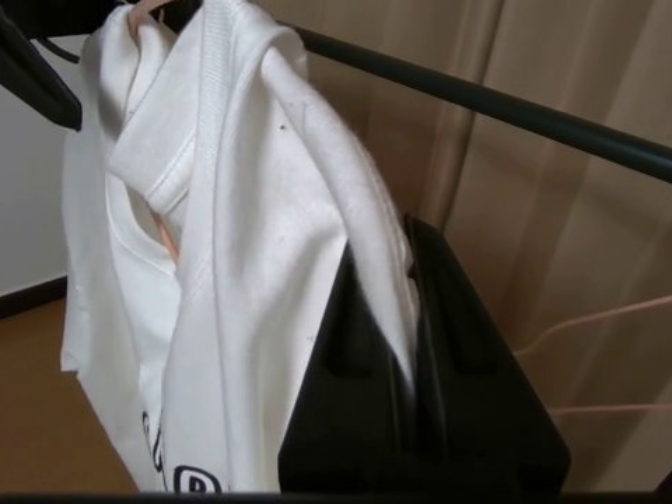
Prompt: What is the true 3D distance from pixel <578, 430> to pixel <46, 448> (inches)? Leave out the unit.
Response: 53.9

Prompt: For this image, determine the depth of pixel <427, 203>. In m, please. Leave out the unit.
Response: 0.785

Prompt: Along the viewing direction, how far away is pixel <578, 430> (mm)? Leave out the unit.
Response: 739

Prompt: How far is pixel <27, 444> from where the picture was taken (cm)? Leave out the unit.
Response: 130.8

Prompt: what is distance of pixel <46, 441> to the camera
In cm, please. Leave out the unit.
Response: 131.8

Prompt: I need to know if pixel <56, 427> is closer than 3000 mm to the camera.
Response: Yes

